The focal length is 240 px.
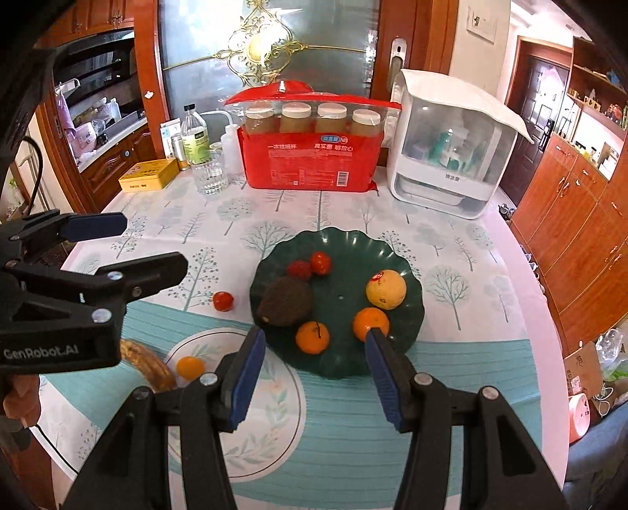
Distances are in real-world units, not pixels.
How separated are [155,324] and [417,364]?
0.378 m

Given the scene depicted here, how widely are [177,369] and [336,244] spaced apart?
0.300 metres

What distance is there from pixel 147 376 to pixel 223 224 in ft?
1.000

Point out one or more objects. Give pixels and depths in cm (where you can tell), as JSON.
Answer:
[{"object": "dark green scalloped plate", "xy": [408, 275]}, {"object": "loose tomato", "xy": [223, 301], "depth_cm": 30.8}]

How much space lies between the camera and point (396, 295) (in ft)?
0.970

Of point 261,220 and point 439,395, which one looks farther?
point 261,220

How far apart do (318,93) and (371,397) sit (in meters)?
0.494

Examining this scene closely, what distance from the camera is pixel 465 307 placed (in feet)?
1.098

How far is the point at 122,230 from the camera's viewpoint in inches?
5.60

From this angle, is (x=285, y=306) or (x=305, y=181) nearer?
(x=285, y=306)

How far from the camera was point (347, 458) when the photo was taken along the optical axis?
20.7cm

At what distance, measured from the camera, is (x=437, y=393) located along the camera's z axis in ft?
0.223

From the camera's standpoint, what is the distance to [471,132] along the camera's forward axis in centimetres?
34.1

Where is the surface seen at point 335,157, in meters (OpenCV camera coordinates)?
(0.040, -0.221, 0.435)

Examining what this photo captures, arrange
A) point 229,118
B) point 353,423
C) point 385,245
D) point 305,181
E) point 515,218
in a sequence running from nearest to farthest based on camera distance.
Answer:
1. point 353,423
2. point 385,245
3. point 305,181
4. point 229,118
5. point 515,218

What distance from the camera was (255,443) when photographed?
0.214 m

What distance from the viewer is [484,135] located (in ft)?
1.091

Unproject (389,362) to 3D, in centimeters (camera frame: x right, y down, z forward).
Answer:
(3.1, 3.8, 9.0)
